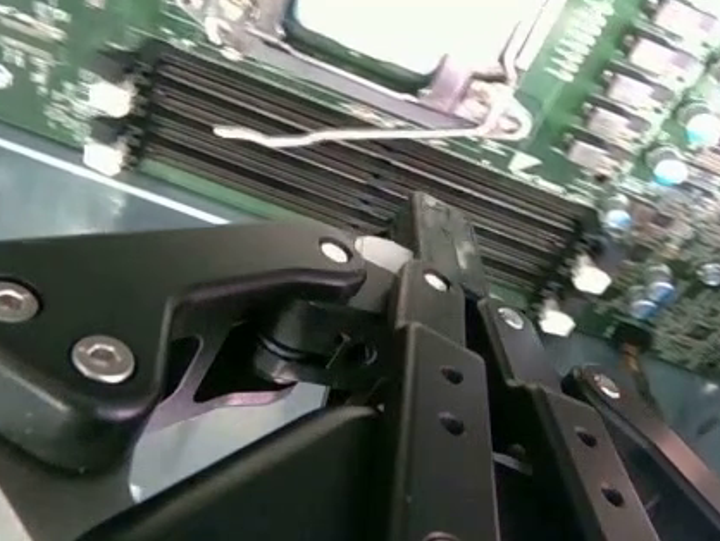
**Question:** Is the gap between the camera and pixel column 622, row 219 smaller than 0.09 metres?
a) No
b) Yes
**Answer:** a

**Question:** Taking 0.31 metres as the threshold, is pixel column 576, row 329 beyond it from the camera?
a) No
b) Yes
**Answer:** a

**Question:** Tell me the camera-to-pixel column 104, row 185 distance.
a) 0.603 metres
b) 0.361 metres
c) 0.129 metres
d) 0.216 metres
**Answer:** d

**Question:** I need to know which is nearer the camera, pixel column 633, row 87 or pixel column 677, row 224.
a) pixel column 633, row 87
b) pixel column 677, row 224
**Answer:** a

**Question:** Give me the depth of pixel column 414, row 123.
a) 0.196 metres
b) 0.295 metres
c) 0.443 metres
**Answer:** a

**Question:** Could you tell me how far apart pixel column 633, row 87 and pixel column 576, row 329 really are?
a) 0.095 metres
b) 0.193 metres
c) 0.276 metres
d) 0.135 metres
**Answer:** a

